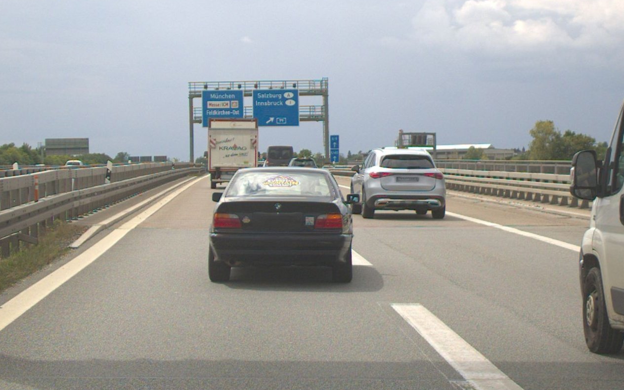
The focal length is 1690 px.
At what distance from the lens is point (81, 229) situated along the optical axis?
30.5 meters

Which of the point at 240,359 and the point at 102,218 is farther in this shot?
the point at 102,218

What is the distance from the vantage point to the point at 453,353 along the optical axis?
42.8ft

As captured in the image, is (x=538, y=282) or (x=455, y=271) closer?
(x=538, y=282)

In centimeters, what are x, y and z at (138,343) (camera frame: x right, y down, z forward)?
(-140, 119, 1362)

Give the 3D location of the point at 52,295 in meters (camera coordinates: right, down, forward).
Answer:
(-2.74, 1.06, 17.87)

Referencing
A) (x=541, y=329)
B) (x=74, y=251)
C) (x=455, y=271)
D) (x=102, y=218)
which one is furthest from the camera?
(x=102, y=218)

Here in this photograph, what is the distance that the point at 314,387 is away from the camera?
11177 mm

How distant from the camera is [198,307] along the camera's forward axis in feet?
55.0

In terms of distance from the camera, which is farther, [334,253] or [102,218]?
[102,218]

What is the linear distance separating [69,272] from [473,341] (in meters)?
8.49

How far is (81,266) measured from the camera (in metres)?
22.3

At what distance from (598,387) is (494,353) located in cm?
197

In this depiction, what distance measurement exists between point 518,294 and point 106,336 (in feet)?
19.7

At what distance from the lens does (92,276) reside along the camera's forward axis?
67.2ft

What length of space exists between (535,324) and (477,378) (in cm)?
390

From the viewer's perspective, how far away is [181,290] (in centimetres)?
1883

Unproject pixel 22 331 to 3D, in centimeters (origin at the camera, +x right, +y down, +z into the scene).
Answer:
(-245, 115, 1430)

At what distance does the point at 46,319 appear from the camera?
15.3m

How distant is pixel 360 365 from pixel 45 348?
252cm

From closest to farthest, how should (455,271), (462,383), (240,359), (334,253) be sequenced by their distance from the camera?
(462,383), (240,359), (334,253), (455,271)

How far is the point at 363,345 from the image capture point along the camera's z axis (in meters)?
13.6

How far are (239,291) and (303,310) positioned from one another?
248 cm
